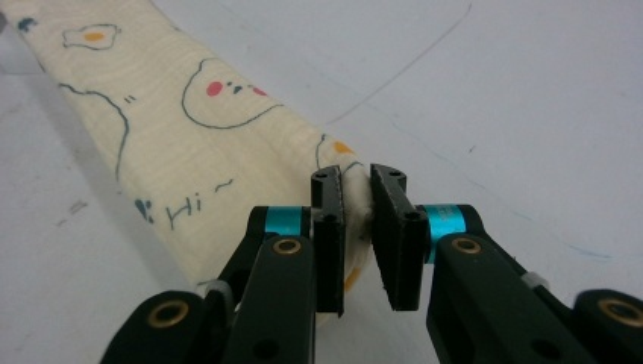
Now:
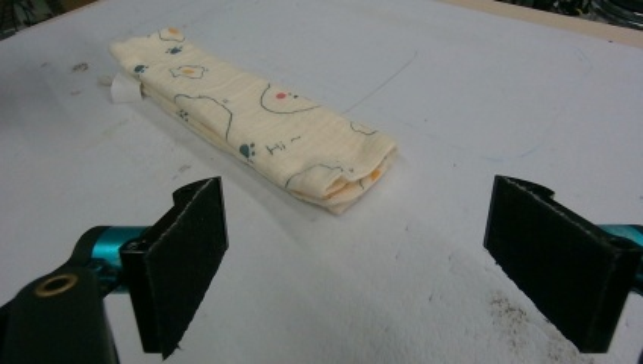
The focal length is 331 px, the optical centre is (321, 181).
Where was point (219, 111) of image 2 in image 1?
[110, 123]
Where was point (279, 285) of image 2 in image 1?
out of view
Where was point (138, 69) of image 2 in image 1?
[22, 25]
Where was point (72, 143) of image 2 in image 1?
out of view
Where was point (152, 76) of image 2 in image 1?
[36, 42]
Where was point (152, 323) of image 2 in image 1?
on the gripper
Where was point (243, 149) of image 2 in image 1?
[139, 206]
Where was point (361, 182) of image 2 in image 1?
hidden
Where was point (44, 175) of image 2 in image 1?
out of view
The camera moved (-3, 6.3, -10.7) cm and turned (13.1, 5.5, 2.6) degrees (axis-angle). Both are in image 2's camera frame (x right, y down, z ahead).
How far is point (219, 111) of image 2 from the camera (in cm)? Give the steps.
Match in image 1: (110, 123)
Lens distortion: small
Corrected for the turn = (110, 123) rotated by (-13.1, -5.5, -2.6) degrees = (64, 209)
Parallax in x = 64 - 219 = -155 px
Pixels from centre = 64 - 321 = -257 px
Depth = (focal length * move right - pixels from centre * move ahead) / parallax = (331 * (-3) - (-257) * (-10.7)) / (-155) = (-993 - 2749.9) / (-155) = -3742.9 / (-155) = 24.1 cm
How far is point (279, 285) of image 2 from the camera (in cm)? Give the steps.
Match in image 1: out of view, so can't triangulate
Depth by eye ~ 17.8 cm
